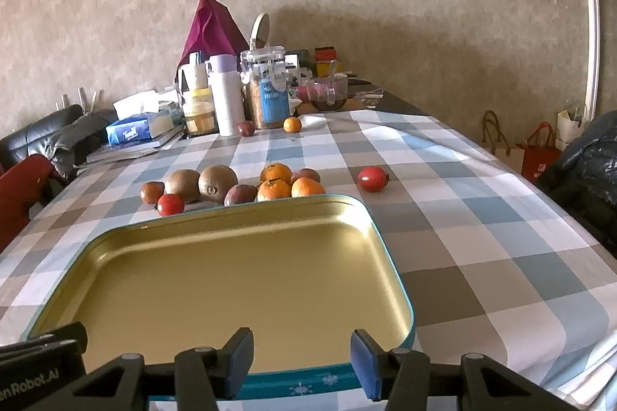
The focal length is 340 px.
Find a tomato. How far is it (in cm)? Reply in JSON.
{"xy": [373, 178], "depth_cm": 40.1}
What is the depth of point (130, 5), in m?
1.291
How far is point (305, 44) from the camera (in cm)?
152.8
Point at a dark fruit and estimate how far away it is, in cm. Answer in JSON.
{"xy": [244, 193], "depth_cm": 38.3}
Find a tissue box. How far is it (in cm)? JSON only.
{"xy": [146, 126], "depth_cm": 71.3}
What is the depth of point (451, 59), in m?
1.562
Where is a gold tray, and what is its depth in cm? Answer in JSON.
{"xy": [303, 272], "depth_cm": 29.7}
